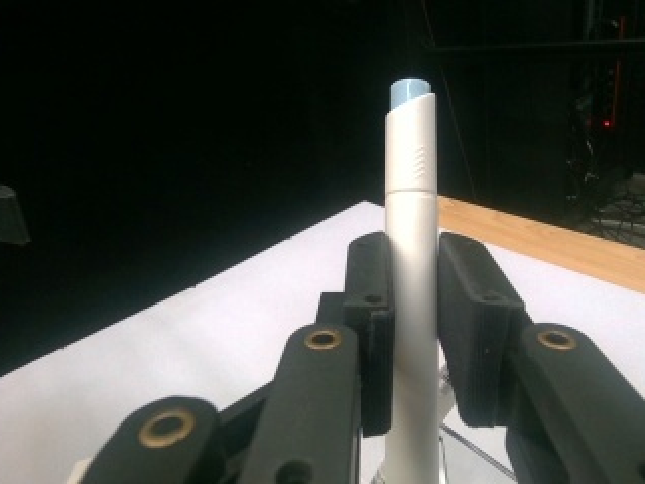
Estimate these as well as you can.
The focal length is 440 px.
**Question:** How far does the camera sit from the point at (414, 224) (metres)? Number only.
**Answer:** 0.087

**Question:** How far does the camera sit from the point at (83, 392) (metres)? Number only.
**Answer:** 0.377

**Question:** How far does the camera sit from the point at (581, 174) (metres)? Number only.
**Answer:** 1.650

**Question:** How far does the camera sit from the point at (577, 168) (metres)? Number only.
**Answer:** 1.633

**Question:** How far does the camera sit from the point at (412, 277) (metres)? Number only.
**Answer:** 0.088

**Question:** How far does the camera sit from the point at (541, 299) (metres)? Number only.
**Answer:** 0.355

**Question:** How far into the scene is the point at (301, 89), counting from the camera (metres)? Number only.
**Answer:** 1.018

